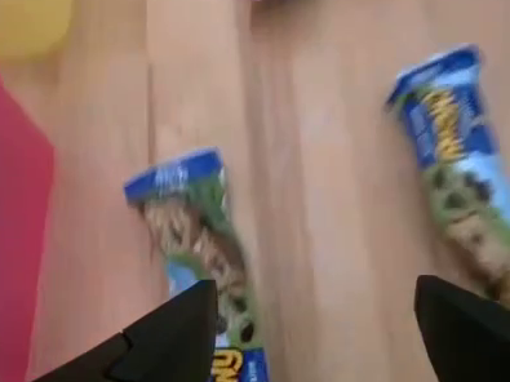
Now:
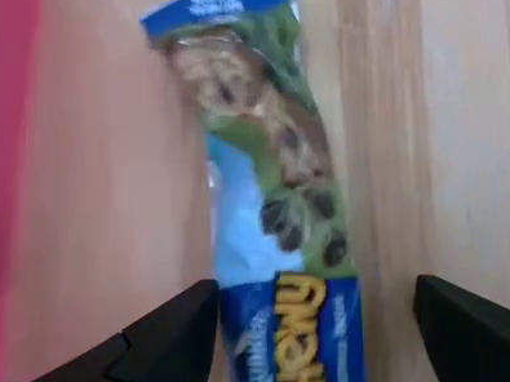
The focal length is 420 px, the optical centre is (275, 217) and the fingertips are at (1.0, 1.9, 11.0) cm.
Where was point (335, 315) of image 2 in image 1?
[250, 374]
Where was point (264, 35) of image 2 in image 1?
[200, 198]
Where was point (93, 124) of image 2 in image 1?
[89, 260]
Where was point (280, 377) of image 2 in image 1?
out of view
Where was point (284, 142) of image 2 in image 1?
[214, 266]
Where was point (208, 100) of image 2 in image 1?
[167, 242]
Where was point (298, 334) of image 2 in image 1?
out of view
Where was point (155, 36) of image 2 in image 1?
[132, 200]
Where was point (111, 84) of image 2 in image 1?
[102, 231]
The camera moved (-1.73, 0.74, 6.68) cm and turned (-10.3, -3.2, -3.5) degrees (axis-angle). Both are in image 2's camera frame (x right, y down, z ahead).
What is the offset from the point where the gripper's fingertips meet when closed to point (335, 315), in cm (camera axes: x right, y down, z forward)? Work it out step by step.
Match in image 1: (250, 374)
Lens distortion: small
Corrected for the turn = (250, 374) rotated by (10.3, 3.2, 3.5) degrees = (267, 291)
Shift in x = 267 - 335 = -68 px
Pixels from centre = 267 - 275 = -8 px
Depth = (focal length · move right - pixels from centre · move ahead) / shift = (420 · (-1.73) - (-8) · 6.68) / (-68) = (-726.6 - (-53.44)) / (-68) = -673.16 / (-68) = 9.9 cm
Right of the camera = (x - centre x) · depth / focal length = (335 - 275) · 9.9 / 420 = 1.4 cm
Down from the camera = (y - centre y) · depth / focal length = (315 - 217) · 9.9 / 420 = 2.3 cm
From the fingertips = (right, down, depth) - fingertips = (1.4, 2.3, 9.9) - (1.0, 1.9, 11.0) = (0.4, 0.4, -1.1) cm
Would the fingertips close on that exact spot? yes
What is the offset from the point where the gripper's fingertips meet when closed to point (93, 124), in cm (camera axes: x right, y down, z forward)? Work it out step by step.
Match in image 1: (89, 260)
Lens distortion: small
Corrected for the turn = (89, 260) rotated by (10.3, 3.2, 3.5) degrees = (116, 174)
Shift in y = 174 - 124 = 50 px
Pixels from centre = 174 - 217 = -43 px
Depth = (focal length · move down - pixels from centre · move ahead) / shift = (420 · 0.74 - (-43) · 6.68) / 50 = (310.8 - (-287.24)) / 50 = 598.04 / 50 = 12.0 cm
Right of the camera = (x - centre x) · depth / focal length = (93 - 275) · 12.0 / 420 = -5.2 cm
Down from the camera = (y - centre y) · depth / focal length = (124 - 217) · 12.0 / 420 = -2.7 cm
From the fingertips = (right, down, depth) - fingertips = (-5.2, -2.7, 12.0) - (1.0, 1.9, 11.0) = (-6.2, -4.6, 1.0) cm
Would the fingertips close on that exact spot? no
